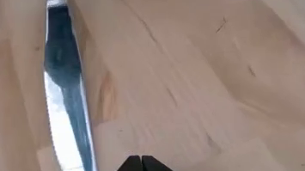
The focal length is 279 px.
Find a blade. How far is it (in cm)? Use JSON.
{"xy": [66, 94], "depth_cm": 13.8}
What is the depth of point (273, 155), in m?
0.115
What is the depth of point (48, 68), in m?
0.146
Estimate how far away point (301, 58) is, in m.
0.135
